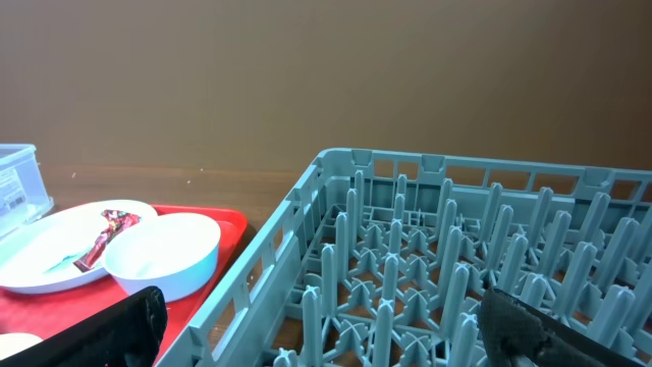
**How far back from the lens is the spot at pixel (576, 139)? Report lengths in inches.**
Approx. 21.7in

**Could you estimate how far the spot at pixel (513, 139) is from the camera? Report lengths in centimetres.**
Approx. 56.5cm

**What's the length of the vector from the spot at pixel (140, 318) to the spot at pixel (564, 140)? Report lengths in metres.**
Approx. 0.663m

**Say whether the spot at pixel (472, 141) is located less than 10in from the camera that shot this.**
No

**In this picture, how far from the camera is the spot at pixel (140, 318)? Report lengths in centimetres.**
Approx. 8.2cm

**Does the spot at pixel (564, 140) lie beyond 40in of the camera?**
No

